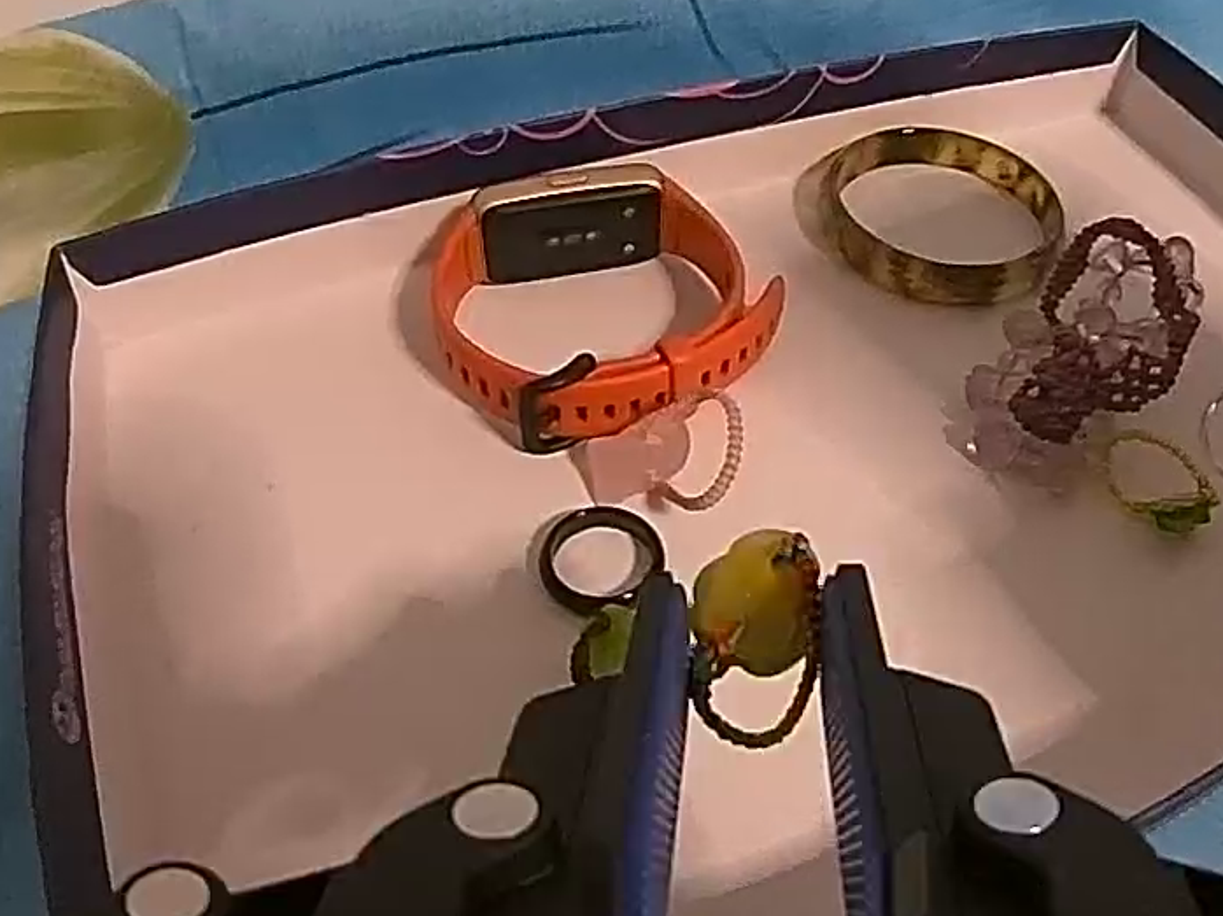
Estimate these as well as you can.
gripper opening for the orange watch (centimetres): 7
nearer of the jewelry tray and the orange watch: jewelry tray
